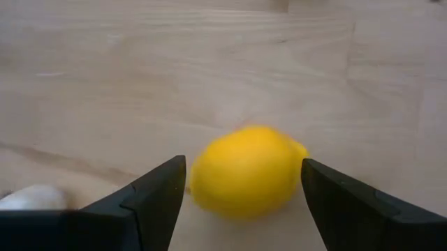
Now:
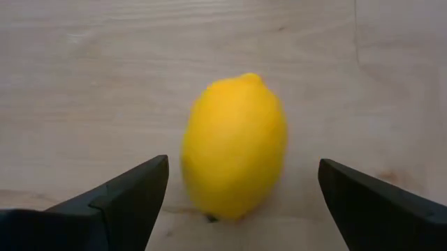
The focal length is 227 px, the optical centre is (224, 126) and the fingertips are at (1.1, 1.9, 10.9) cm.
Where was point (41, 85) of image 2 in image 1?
[84, 76]
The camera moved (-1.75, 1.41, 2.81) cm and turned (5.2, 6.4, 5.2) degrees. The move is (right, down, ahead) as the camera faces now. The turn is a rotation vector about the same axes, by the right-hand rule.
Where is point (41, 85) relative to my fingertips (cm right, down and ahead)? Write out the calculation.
In image 1: (84, 76)
Lens distortion: small
Without the rotation = (84, 76) rotated by (-5.2, -6.4, -5.2) degrees = (45, 109)
Parallax in y = 109 − 85 = 24 px
Pixels from centre = 109 − 126 = -17 px
Depth = (focal length × move down − pixels from centre × move ahead) ÷ parallax = (227 × 1.41 − (-17) × 2.81) ÷ 24 = (320.07 − (-47.77)) ÷ 24 = 367.84 ÷ 24 = 15.3 cm
Right of the camera ≈ -12.5 cm
Down from the camera ≈ -2.8 cm
From the fingertips = (right, down, depth) − fingertips = (-12.5, -2.8, 15.3) − (1.1, 1.9, 10.9) = (-13.6, -4.7, 4.4) cm
Between the fingers? no
